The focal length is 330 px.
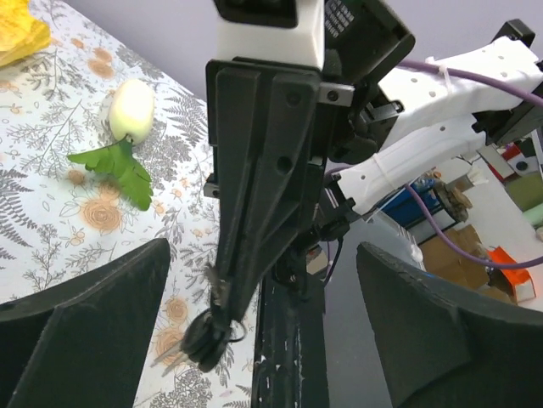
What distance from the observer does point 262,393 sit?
39.5 cm

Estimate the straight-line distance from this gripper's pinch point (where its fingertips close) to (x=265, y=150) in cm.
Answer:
5.0

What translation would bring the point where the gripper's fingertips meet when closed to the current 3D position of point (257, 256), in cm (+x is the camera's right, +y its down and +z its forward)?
(-0.2, 0.7, 2.4)

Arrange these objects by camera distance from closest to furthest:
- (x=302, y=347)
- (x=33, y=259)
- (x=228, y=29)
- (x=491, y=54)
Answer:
(x=228, y=29)
(x=33, y=259)
(x=491, y=54)
(x=302, y=347)

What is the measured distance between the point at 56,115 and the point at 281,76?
38.8 centimetres

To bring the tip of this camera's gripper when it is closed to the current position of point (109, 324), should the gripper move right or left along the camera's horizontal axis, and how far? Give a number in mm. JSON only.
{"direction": "left", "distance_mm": 43}

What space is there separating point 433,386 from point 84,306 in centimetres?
8.9

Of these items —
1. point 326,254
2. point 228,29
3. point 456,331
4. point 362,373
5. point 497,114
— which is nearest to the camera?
point 456,331

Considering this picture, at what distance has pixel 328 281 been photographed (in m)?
0.61

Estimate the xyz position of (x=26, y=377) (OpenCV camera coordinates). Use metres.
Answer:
(-0.046, 0.033, 0.063)

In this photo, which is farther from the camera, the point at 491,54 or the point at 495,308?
the point at 491,54

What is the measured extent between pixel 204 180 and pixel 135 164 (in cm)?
12.2

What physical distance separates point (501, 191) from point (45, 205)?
9.310 ft

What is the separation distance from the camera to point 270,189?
169 mm

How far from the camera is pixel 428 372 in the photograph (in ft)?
0.28

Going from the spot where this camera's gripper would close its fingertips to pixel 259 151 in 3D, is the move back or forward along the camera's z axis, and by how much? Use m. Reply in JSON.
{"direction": "forward", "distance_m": 0.022}

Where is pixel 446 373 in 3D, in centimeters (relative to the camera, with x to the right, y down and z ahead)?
(4.2, 3.8, 7.6)

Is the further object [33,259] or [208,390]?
[208,390]

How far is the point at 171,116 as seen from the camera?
1.918 ft

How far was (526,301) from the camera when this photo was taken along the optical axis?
74.05 inches

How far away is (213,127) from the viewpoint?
189 millimetres

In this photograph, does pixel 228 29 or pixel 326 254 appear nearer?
pixel 228 29

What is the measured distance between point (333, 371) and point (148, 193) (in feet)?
1.22

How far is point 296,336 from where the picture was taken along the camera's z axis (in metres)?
0.48

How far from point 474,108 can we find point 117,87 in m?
0.51

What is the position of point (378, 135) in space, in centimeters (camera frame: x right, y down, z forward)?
(10.6, -6.7, 31.0)

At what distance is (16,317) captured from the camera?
0.06m
